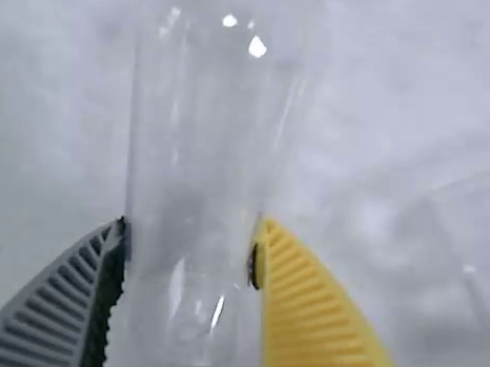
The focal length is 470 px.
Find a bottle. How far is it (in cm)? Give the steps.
Position in the image: (229, 37)
Edge pixels: (131, 115), (280, 149)
Apparent span = √((280 - 131)² + (149 - 115)²) = 153 px
Actual span ≈ 4.8 cm
Distance = focal length × actual span / apparent span = 470 × 4.8 / 153 = 14.7 cm
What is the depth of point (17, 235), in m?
0.179
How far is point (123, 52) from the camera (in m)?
0.152
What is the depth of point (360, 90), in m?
0.139
